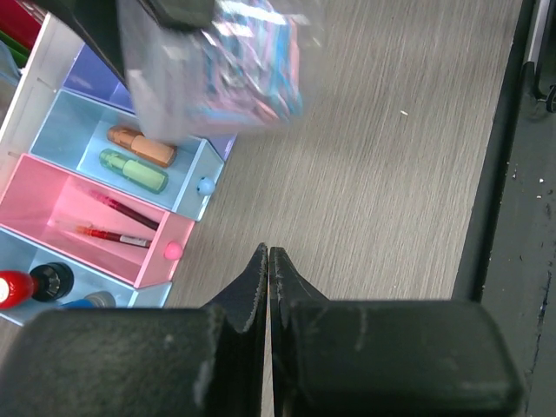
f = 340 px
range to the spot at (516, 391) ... 1 inch
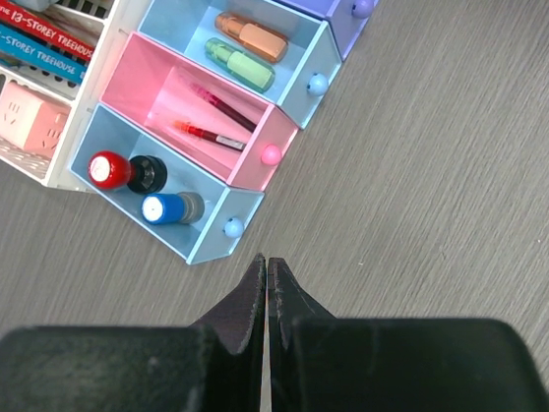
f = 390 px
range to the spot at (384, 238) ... 14 inches
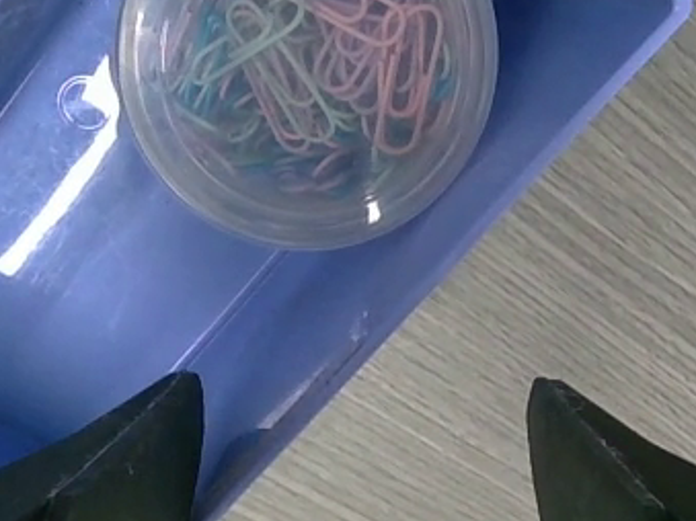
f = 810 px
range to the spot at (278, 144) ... 6 inches
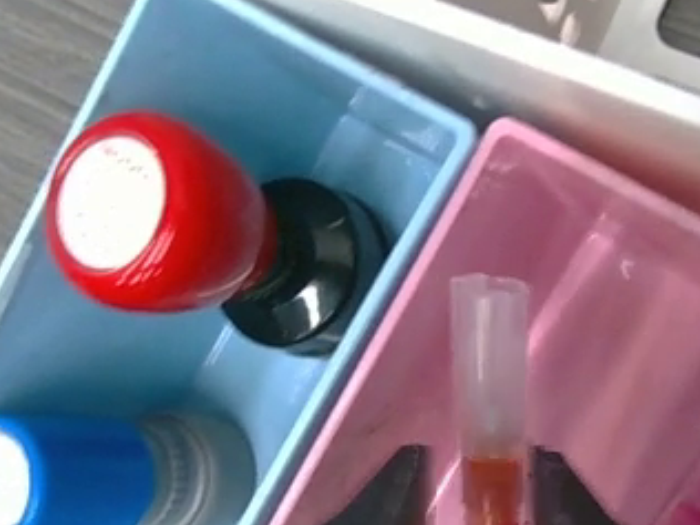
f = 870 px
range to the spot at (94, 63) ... 11 inches
